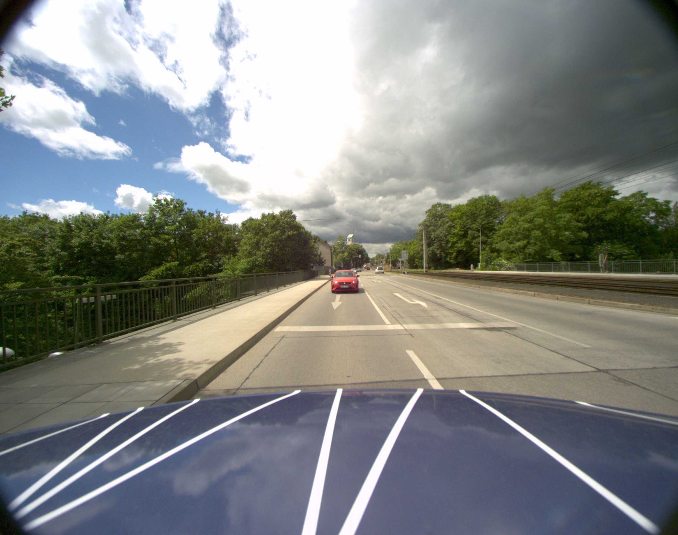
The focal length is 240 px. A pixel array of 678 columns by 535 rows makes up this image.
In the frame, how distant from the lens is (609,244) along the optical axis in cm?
3509

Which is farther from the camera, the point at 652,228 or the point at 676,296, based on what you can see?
the point at 652,228

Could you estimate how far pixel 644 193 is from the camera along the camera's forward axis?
3870cm

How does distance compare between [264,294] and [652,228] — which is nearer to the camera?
[264,294]

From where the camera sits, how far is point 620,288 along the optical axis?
11620 millimetres

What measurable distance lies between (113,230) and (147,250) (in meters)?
4.81

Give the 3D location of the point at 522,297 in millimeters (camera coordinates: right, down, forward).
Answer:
(8832, 1322, 11544)

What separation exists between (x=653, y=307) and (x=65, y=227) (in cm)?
4798

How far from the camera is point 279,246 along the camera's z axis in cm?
2752

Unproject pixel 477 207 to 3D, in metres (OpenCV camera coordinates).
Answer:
(30.89, -14.13, 53.64)

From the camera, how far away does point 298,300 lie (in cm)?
1170

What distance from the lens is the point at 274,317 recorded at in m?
7.78

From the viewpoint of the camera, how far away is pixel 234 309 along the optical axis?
9.38m

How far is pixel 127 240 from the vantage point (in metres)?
28.5

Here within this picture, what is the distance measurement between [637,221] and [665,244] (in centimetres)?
1258

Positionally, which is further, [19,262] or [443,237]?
[443,237]

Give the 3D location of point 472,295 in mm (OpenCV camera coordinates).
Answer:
(7146, 1379, 12844)

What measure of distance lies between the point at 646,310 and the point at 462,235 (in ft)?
189

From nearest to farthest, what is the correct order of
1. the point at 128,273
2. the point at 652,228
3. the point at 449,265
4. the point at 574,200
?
the point at 128,273 < the point at 652,228 < the point at 574,200 < the point at 449,265

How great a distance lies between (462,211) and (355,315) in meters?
59.8

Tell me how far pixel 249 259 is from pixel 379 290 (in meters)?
15.9

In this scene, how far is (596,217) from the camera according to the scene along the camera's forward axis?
37.5 metres

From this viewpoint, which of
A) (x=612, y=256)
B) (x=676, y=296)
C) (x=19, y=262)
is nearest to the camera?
(x=676, y=296)
